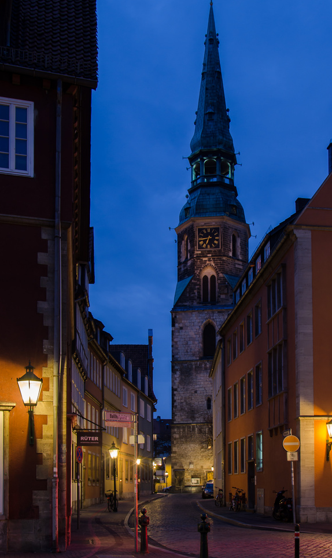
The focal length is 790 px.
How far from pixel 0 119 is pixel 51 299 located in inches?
145

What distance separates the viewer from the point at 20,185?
51.5ft

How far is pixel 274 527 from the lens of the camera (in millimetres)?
21854

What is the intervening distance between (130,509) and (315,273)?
15.9m

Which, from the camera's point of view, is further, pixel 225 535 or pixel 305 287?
pixel 305 287

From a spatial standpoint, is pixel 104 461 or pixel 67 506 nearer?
pixel 67 506

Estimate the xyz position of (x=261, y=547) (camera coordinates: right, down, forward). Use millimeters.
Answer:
(2029, 5722, 16828)

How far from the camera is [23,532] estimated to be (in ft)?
47.1

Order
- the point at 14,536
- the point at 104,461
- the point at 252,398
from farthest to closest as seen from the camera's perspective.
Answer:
1. the point at 104,461
2. the point at 252,398
3. the point at 14,536

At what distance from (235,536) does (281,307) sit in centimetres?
890

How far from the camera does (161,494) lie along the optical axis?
70.9 metres

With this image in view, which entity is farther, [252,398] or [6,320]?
[252,398]

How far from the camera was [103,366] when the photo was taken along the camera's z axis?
46462 mm

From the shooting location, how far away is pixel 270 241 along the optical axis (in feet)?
103

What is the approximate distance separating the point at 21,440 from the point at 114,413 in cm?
247

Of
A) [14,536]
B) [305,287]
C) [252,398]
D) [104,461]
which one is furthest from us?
[104,461]

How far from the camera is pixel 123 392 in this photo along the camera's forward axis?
58.7 m

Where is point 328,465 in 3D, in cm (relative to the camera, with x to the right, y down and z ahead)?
(482, 553, 2332)

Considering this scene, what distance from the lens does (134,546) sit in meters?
17.4

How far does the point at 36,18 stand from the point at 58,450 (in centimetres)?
874

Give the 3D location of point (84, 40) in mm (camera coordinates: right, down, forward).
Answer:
(-1678, -4899, 16189)

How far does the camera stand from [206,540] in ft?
45.8

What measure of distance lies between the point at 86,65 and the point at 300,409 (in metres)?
12.5
